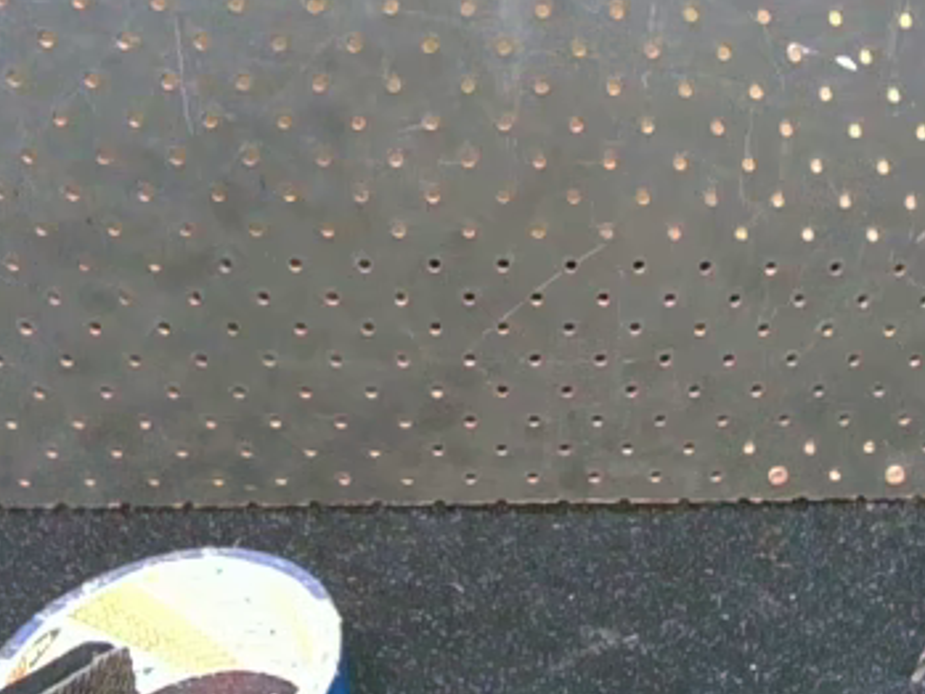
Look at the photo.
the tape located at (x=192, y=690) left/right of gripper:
left
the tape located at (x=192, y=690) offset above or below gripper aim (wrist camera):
down: 5.7 inches
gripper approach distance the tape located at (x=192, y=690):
4.9 inches
